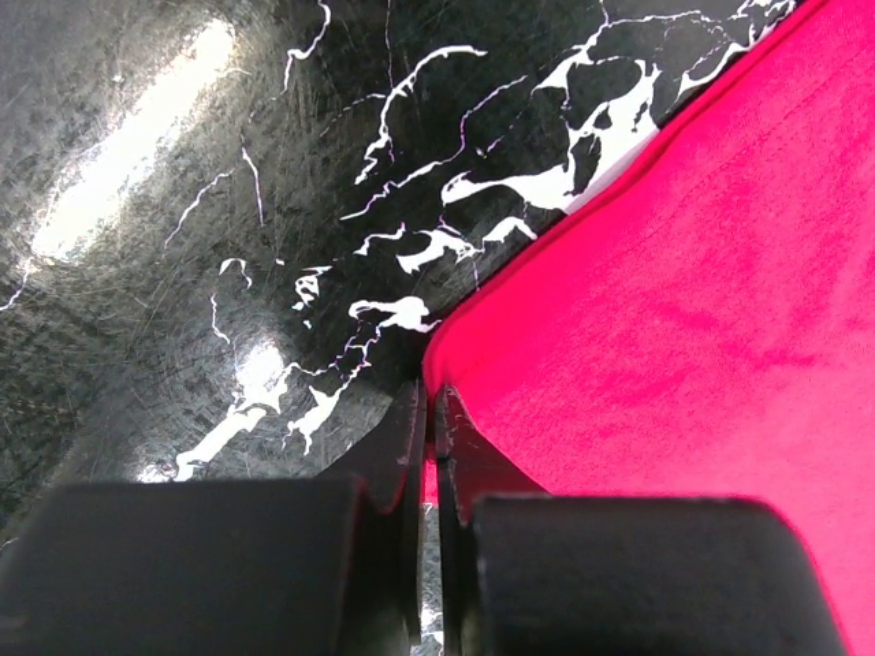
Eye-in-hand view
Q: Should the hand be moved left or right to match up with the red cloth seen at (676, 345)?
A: right
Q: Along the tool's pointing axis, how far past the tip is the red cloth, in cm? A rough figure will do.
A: 2
